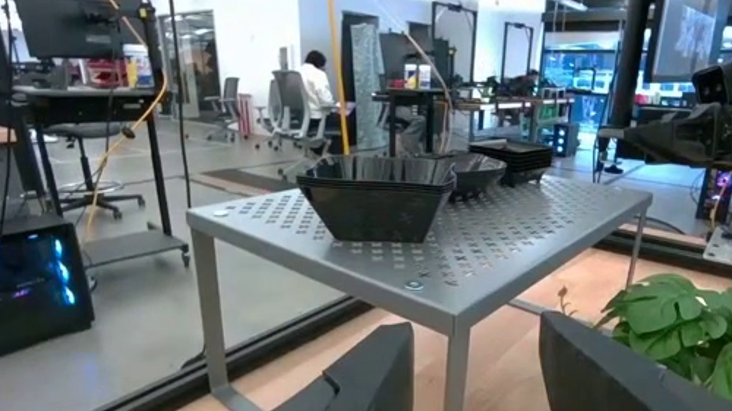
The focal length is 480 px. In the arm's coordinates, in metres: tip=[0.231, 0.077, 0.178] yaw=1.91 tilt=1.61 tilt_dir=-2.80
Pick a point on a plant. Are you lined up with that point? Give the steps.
Plant: at (722, 337)
Spot straight below the gripper: below the picture
Offset right in the picture ≈ 0.155 m
Offset up in the picture ≈ 0.134 m
Picture right, in the arm's axes = (cos(yaw), sin(yaw)) = (cos(1.91), sin(1.91)) = (-0.333, 0.943)
Picture up, in the arm's axes = (-sin(yaw), cos(yaw)) = (-0.943, -0.333)
Move = offset right · picture right + offset up · picture up = 0.155 · (-0.333, 0.943) + 0.134 · (-0.943, -0.333) = (-0.178, 0.102) m
Target = tip + move = (0.231, 0.077) + (-0.178, 0.102) = (0.053, 0.179) m
Length of the move = √((-0.178)² + 0.102²) = 0.205 m
Lined up (within 0.02 m)? 0.205 ≥ 0.02, so no
